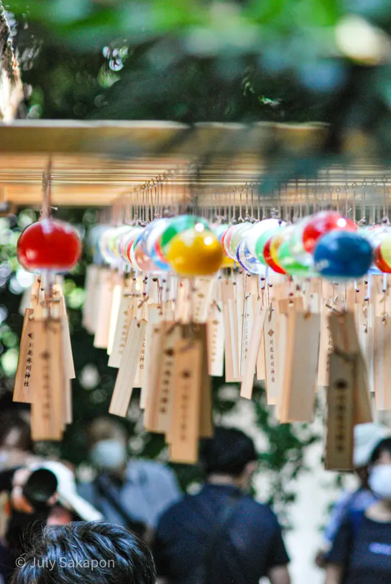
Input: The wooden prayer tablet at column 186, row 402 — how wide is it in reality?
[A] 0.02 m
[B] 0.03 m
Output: [B] 0.03 m
